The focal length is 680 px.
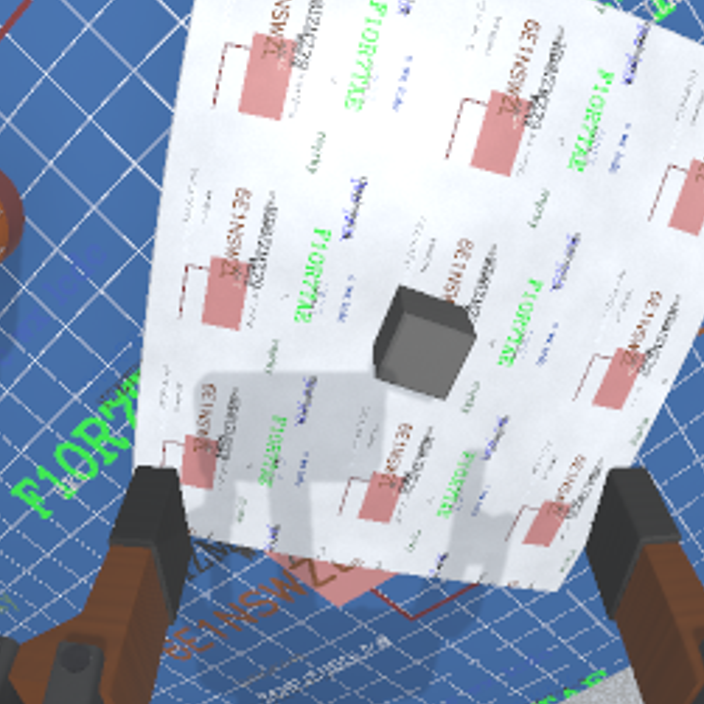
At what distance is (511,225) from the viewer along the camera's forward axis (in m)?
0.220

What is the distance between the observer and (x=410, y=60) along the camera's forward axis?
194 mm

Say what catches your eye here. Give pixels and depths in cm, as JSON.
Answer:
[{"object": "box", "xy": [450, 192], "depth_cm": 21.4}, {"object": "cube", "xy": [422, 343], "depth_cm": 21.2}]

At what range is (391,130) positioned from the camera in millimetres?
205

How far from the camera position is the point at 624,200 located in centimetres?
21.5

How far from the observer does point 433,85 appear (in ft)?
0.649

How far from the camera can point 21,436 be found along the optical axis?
0.285 m

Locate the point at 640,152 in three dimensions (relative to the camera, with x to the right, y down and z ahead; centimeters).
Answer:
(9.7, -6.6, 20.7)

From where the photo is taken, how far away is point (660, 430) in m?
0.285

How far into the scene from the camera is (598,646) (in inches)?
14.20
